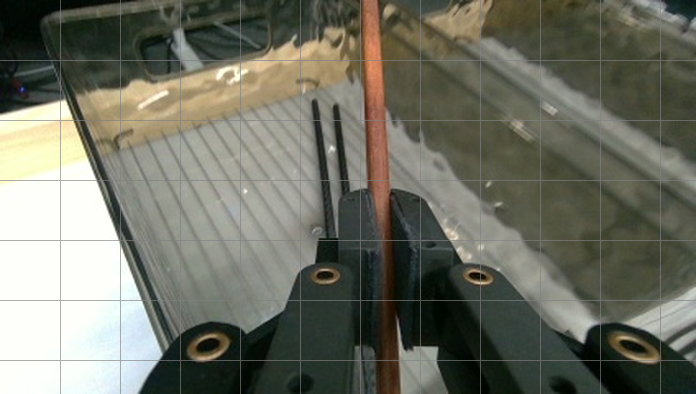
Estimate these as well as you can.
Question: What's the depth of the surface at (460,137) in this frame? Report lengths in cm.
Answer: Estimated at 18.5 cm.

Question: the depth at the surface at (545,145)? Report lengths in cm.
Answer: It's 17.3 cm away.

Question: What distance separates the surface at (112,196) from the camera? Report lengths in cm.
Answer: Somewhere near 11.2 cm.

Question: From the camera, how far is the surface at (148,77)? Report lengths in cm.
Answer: The camera is 21.3 cm from the surface at (148,77).

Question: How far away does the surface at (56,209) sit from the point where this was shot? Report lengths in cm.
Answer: That's 19.0 cm.

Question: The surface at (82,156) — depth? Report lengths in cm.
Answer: That's 21.5 cm.

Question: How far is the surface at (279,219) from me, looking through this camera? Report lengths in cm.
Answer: Looks like 20.0 cm.

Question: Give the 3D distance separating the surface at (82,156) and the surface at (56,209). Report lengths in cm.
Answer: It's about 4.0 cm.

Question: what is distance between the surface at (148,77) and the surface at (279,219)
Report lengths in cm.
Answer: Roughly 11.8 cm in a straight line.

